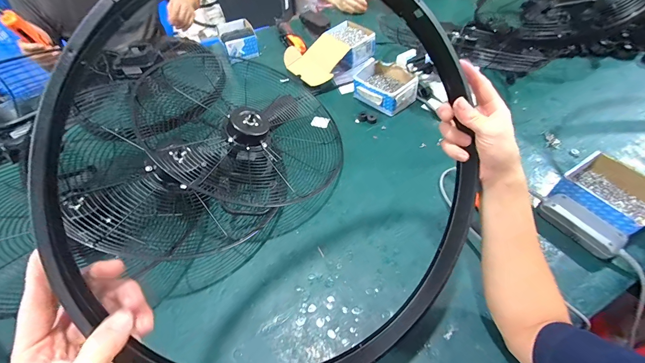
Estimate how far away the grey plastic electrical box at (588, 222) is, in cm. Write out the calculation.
Edges: (545, 198), (618, 251)
Real size ≈ 16.5 cm
Size in the image = sqrt((618 - 545)^2 + (251 - 198)^2) = 90 px
Focal length ≈ 290 px
Distance = focal length * real size / size in the image = 290 * 16.5 / 90 = 53.2 cm
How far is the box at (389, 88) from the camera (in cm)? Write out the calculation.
Edges: (354, 88), (417, 88)
Real size ≈ 18.1 cm
Size in the image = 417 - 354 = 63 px
Distance = focal length * real size / size in the image = 290 * 18.1 / 63 = 83.3 cm
